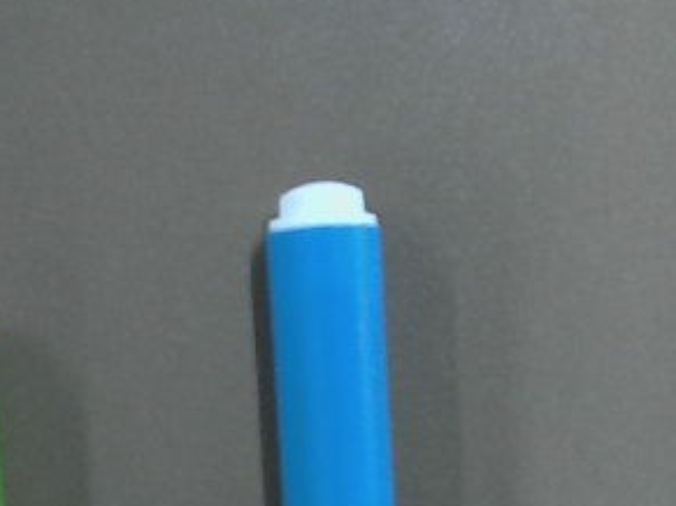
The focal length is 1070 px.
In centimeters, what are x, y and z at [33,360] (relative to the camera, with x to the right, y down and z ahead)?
(-4.5, 1.6, 15.6)

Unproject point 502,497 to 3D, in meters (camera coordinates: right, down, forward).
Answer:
(0.025, 0.037, 0.164)

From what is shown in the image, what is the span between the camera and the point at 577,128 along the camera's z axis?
0.552ft

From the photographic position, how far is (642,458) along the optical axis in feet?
0.547

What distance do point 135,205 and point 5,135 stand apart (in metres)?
0.022

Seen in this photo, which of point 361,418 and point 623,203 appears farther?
point 623,203

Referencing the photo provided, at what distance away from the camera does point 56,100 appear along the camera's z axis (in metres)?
0.158

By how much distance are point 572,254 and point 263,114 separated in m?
0.051

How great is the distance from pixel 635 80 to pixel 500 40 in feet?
0.070

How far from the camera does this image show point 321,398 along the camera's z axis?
145 millimetres

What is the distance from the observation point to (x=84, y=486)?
0.156 metres

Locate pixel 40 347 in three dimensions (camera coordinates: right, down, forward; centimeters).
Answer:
(-4.4, 1.4, 15.6)

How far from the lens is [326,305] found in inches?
5.70

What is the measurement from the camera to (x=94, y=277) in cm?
15.7

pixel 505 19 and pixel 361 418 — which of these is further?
pixel 505 19

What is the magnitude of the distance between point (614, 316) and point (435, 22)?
0.052 m

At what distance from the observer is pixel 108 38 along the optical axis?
0.524 ft

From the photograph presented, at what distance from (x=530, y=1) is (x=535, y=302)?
0.150ft

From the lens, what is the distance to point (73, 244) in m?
0.157
